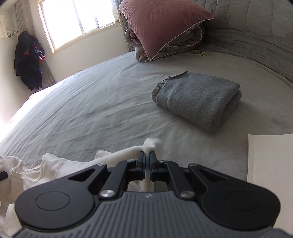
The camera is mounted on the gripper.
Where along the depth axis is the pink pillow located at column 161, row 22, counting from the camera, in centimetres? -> ~51.5 cm.
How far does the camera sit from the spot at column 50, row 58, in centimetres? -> ~189.2 cm.
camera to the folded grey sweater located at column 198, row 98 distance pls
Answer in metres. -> ~0.261 m.
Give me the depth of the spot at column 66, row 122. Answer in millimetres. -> ~440 mm.
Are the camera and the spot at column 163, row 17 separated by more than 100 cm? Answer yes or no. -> No.
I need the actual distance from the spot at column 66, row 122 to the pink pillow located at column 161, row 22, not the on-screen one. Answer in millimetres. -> ~601 mm.
